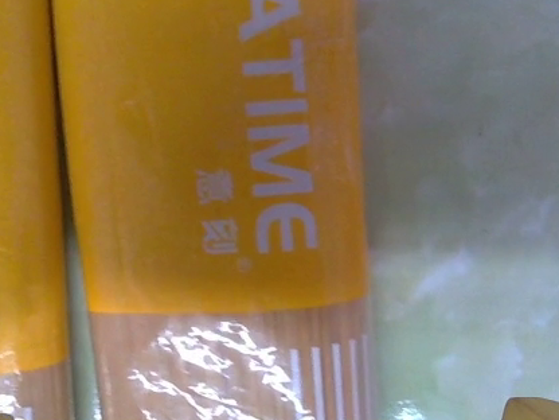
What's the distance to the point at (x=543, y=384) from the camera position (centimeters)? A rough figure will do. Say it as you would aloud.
seventeen centimetres
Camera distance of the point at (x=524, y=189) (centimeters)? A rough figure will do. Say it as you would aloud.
sixteen centimetres
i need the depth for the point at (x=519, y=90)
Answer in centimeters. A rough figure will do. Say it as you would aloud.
sixteen centimetres
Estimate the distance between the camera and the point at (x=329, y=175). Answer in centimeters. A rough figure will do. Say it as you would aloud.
fourteen centimetres
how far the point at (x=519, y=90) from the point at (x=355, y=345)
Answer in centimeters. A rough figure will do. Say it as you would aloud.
nine centimetres
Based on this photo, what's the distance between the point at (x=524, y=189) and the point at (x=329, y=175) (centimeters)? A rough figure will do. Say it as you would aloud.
seven centimetres
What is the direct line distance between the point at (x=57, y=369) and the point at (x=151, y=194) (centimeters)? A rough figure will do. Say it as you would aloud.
six centimetres
